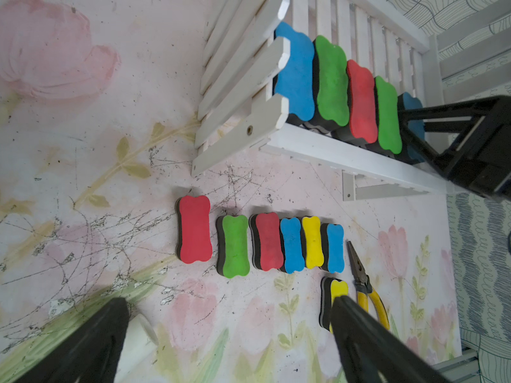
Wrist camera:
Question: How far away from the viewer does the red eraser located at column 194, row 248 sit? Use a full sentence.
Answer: The estimated depth of the red eraser located at column 194, row 248 from the camera is 24.2 cm.

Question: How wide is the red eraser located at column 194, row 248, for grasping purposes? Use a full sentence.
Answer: Measured across, the red eraser located at column 194, row 248 comes to 3.4 cm.

